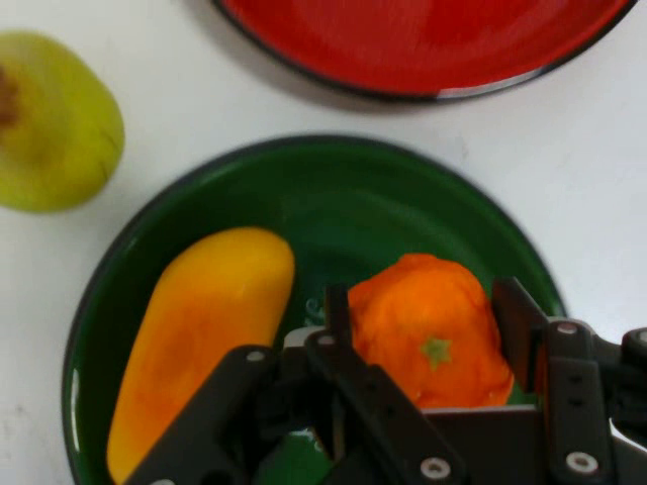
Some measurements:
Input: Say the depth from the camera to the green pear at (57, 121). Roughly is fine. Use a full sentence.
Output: The camera is separated from the green pear at (57, 121) by 0.24 meters.
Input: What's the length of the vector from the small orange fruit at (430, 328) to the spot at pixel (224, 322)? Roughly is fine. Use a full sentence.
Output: A string stretched from the small orange fruit at (430, 328) to the spot at pixel (224, 322) would measure 0.10 meters.
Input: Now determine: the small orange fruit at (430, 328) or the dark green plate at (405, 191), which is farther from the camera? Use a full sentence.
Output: Of the small orange fruit at (430, 328) and the dark green plate at (405, 191), the more remote from the camera is the dark green plate.
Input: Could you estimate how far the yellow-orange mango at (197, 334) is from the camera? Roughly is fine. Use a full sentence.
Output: The yellow-orange mango at (197, 334) appears at a camera distance of 0.25 meters.
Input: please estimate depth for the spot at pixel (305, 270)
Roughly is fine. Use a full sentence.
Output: From where the picture was taken, the spot at pixel (305, 270) is about 0.29 meters away.
